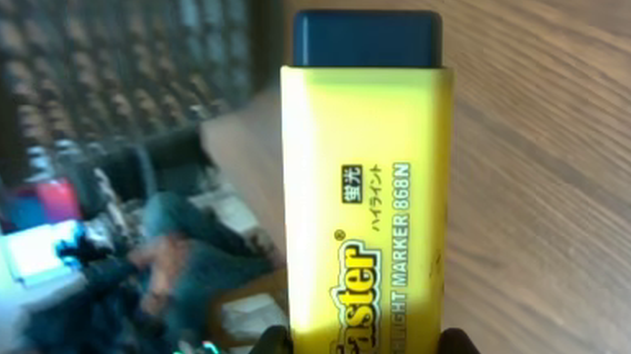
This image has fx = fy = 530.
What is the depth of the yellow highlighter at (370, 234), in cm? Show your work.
Physical size ~ 2.3 cm
Opposite edges: (287, 234), (443, 234)
Apparent size = 443 - 287 = 156 px
Distance from the camera = focal length * physical size / apparent size = 530 * 2.3 / 156 = 7.8 cm
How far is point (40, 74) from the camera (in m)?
0.401
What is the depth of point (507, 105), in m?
0.309
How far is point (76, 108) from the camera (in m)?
0.430
